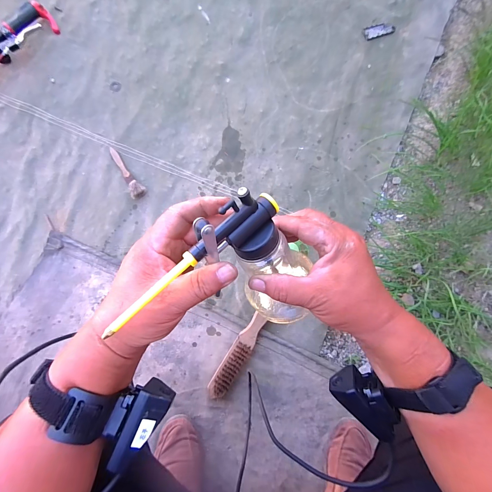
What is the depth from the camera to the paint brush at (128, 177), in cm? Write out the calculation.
Opposite edges: (110, 146), (136, 199)
Physical size across the view ≈ 15.0 cm
Size in pixels = √((136 − 110)² + (199 − 146)²) = 59 px
Focal length ≈ 270 px
Distance = focal length × physical size / size in pixels = 270 × 15.0 / 59 = 68.6 cm
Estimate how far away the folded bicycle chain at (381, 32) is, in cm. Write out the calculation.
Opposite edges: (364, 36), (394, 26)
Physical size across the view ≈ 8.8 cm
Size in pixels = √((394 − 364)² + (36 − 26)²) = 32 px
Distance = focal length × physical size / size in pixels = 270 × 8.8 / 32 = 74.2 cm
